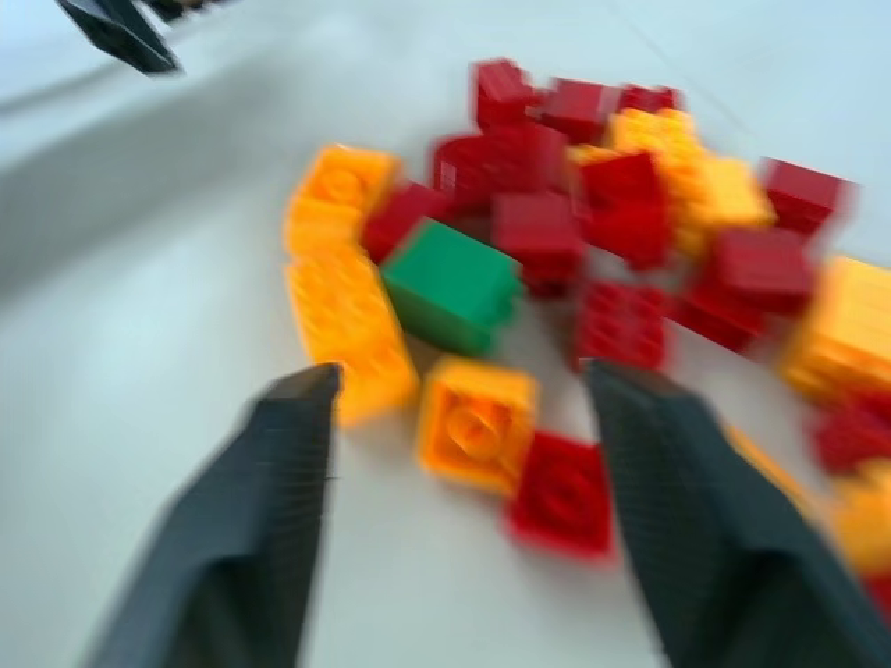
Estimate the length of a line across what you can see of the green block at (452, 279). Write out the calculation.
Actual size: about 3.9 cm
Edge pixels: (421, 338), (474, 240)
Size in the image = sqrt((474 - 421)^2 + (338 - 240)^2) = 111 px
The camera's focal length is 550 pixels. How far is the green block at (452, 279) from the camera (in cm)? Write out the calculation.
Depth = focal length * actual size / size in the image = 550 * 3.9 / 111 = 19.3 cm
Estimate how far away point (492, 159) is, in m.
0.21
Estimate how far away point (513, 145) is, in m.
0.22
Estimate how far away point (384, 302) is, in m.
0.17
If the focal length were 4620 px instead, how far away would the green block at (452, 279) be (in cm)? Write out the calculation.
Depth = focal length * actual size / size in the image = 4620 * 3.9 / 111 = 162.3 cm
